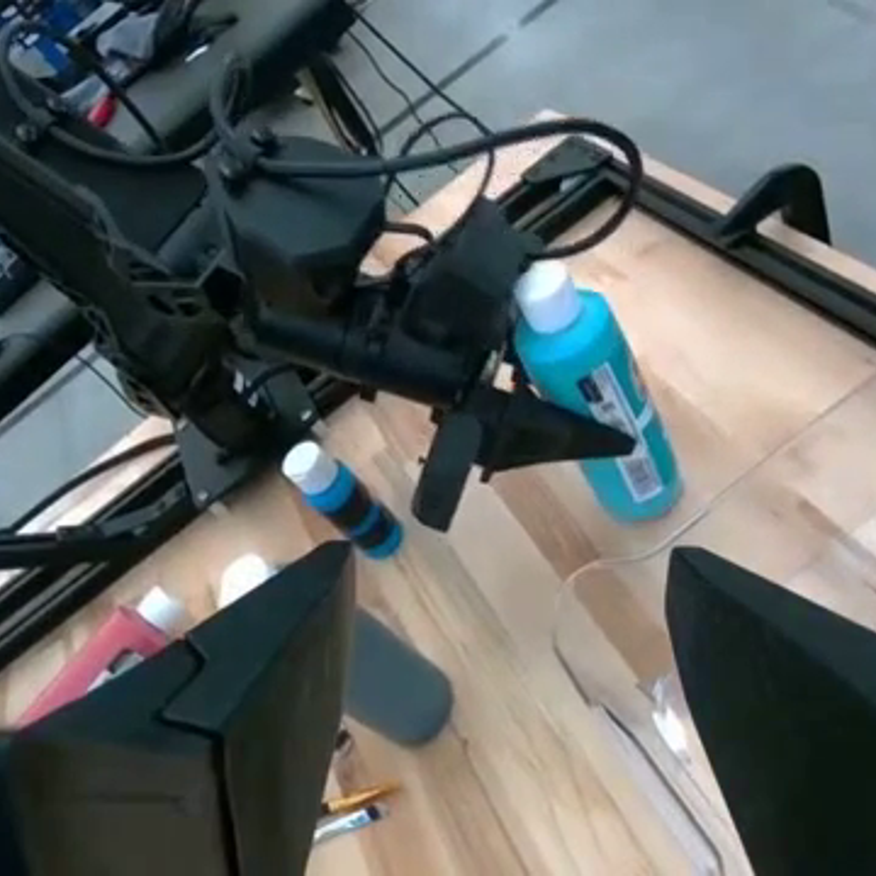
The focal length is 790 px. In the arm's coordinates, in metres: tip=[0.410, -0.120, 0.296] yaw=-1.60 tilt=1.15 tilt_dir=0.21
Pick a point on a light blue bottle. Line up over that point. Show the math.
Light blue bottle: at (594, 400)
Going straight down, the gripper lands: below the image
Error right in the image ~ -0.027 m
Error up in the image ~ 0.221 m
Image right, in the arm's axes = (cos(yaw), sin(yaw)) = (cos(-1.60), sin(-1.60)) = (-0.029, -1.000)
Image up, in the arm's axes = (-sin(yaw), cos(yaw)) = (1.000, -0.029)
Move = error right * image right + error up * image up = -0.027 * (-0.029, -1.000) + 0.221 * (1.000, -0.029) = (0.222, 0.021) m
Target = tip + move = (0.410, -0.120) + (0.222, 0.021) = (0.632, -0.099) m
Distance to move = sqrt(0.222**2 + 0.021**2) = 0.223 m
Lined up to begin with (within 0.02 m)? 0.223 >= 0.02, so no
